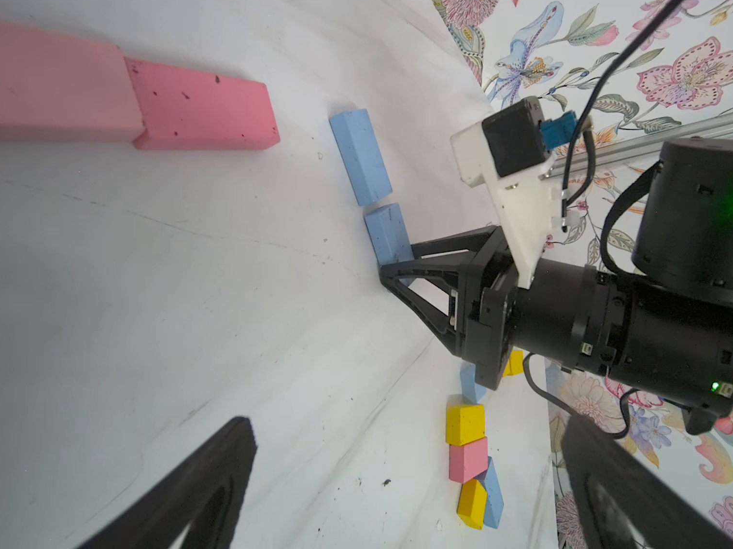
> The blue block seen at (352, 128) is where the yellow block seen at (464, 417) has to end up. Which way does it move, left or right?
left
> Which way, left or right, should the blue block seen at (352, 128) be dragged across the image to reach the long pink block seen at (39, 85)?
left
> Is the blue block seen at (352, 128) supposed to come closer to the camera or go farther from the camera to get to the long pink block seen at (39, 85)?
closer
> To get to the yellow block seen at (464, 417), which way along the depth axis does the long pink block seen at (39, 85) move, closer to the camera or farther from it?
farther
> in the photo, does the yellow block seen at (464, 417) have to go down or up to get to the blue block seen at (352, 128)?
up
> Is the blue block seen at (352, 128) less broad than 1.1 centimetres? Yes or no?
No
> Which way does the long pink block seen at (39, 85) have to go in the picture to reach the yellow block seen at (464, 417)? Up or down?
down
